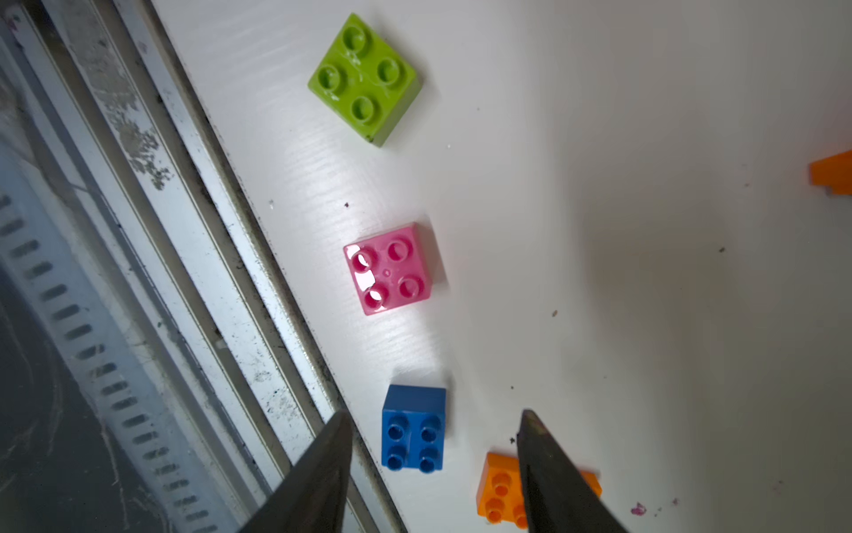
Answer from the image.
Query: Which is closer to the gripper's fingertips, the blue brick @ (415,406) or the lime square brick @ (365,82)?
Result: the blue brick
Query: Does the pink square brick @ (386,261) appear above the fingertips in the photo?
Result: yes
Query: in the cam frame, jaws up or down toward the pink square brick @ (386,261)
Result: up
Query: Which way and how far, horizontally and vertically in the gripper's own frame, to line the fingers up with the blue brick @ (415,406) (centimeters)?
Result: left 0.9 centimetres, down 4.2 centimetres
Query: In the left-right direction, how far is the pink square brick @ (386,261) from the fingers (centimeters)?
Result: left 2.1 centimetres
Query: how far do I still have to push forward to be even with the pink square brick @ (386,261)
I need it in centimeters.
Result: approximately 5.8 centimetres
